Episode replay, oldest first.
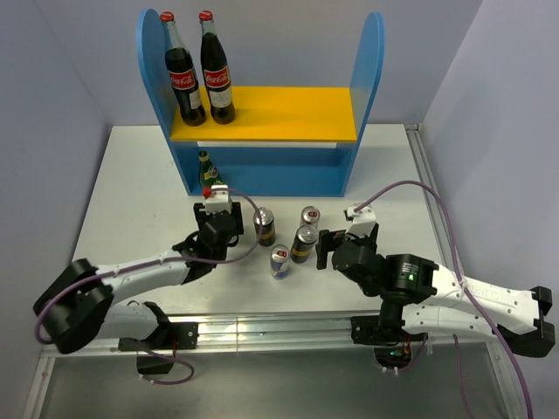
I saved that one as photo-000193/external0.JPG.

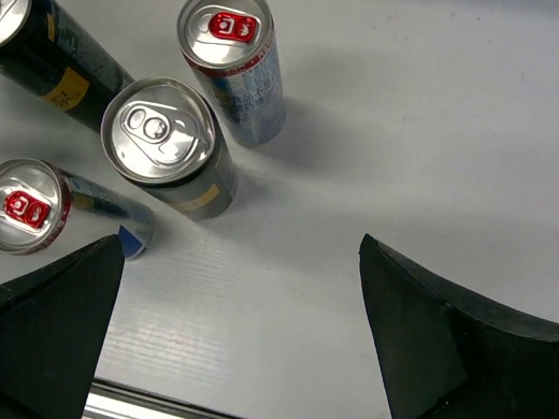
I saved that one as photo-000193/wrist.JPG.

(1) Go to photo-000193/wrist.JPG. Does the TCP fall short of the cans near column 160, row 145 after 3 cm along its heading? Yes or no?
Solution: Yes
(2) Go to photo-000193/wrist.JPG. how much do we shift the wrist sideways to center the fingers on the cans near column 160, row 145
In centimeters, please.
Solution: I'd say 3.9 cm to the left.
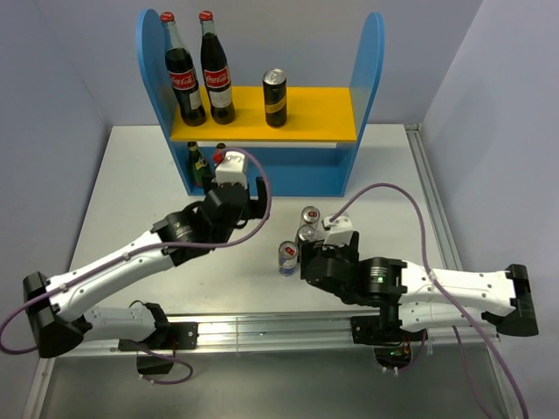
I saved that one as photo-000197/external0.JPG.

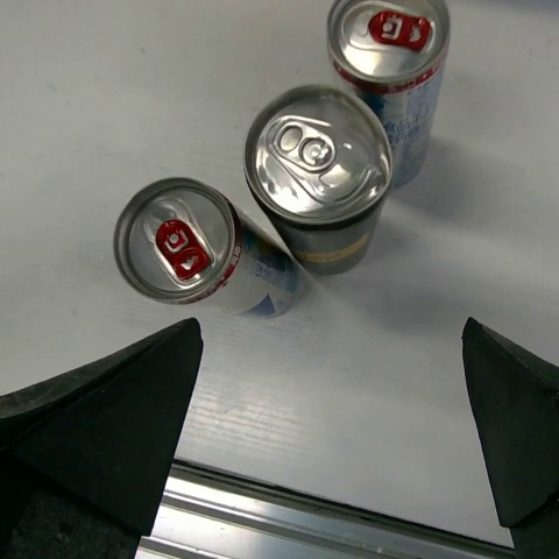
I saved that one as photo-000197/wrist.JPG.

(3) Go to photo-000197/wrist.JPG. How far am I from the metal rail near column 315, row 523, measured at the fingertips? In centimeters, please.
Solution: 19.6 cm away.
